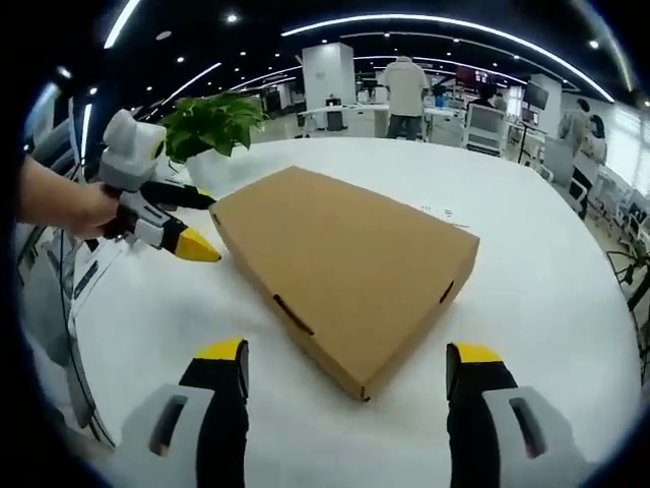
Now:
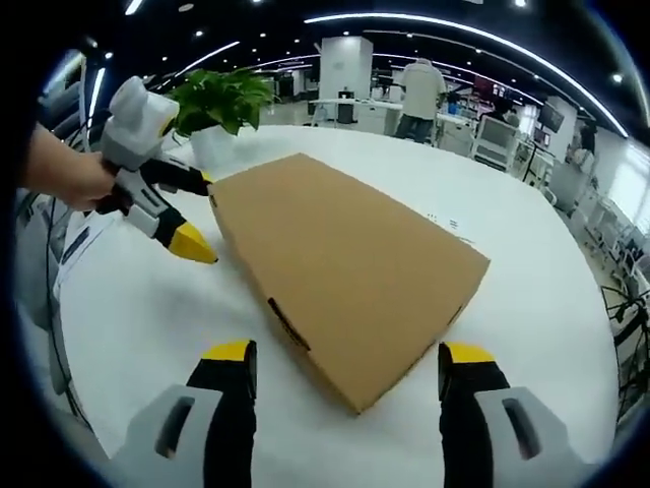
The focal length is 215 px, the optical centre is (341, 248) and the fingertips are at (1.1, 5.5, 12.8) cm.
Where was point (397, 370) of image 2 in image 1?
[395, 345]
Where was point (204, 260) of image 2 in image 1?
[207, 259]
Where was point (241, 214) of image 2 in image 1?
[241, 226]
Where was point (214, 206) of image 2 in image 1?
[218, 224]
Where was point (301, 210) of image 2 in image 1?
[295, 217]
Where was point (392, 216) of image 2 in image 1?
[385, 212]
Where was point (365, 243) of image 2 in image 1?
[356, 237]
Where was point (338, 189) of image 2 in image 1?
[329, 193]
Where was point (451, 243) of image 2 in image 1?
[442, 229]
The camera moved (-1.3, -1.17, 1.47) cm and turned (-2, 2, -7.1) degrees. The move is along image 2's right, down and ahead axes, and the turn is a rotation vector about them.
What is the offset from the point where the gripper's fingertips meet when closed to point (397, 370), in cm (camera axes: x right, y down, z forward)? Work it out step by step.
In image 1: (395, 345)
Lens distortion: too large to triangulate
Depth ≈ 8.9 cm
Right of the camera ≈ 2.7 cm
Down from the camera ≈ 5.9 cm
Offset = (right, down, depth) − fingertips = (2.7, 5.9, 8.9) − (1.1, 5.5, 12.8) = (1.6, 0.4, -3.9) cm
Between the fingers? maybe
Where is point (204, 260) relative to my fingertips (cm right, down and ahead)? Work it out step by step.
In image 1: (207, 259)
Lens distortion: too large to triangulate
Depth ≈ 16.4 cm
Right of the camera ≈ -12.3 cm
Down from the camera ≈ 1.1 cm
Offset = (right, down, depth) − fingertips = (-12.3, 1.1, 16.4) − (1.1, 5.5, 12.8) = (-13.4, -4.4, 3.6) cm
Between the fingers? no
